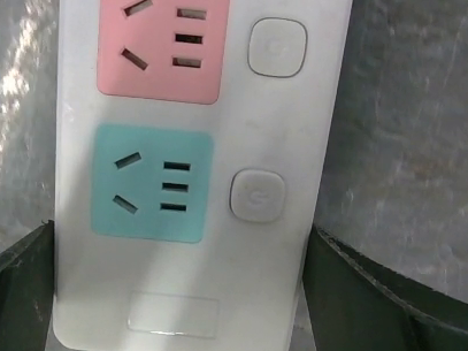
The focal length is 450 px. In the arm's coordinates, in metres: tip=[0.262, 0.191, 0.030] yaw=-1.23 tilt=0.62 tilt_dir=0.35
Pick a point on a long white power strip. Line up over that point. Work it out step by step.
Long white power strip: pixel (204, 17)
Going straight down, the gripper lands at: (181, 236)
Error right in the image ≈ 0.007 m
Error up in the image ≈ 0.067 m
Image right, in the arm's axes = (cos(yaw), sin(yaw)) = (cos(-1.23), sin(-1.23)) = (0.334, -0.942)
Image up, in the arm's axes = (-sin(yaw), cos(yaw)) = (0.942, 0.334)
Move = error right · image right + error up · image up = 0.007 · (0.334, -0.942) + 0.067 · (0.942, 0.334) = (0.065, 0.016) m
New position = tip + move = (0.262, 0.191) + (0.065, 0.016) = (0.327, 0.207) m
Distance to move = √(0.065² + 0.016²) = 0.067 m
Lined up to begin with (within 0.02 m)? 0.067 ≥ 0.02, so no
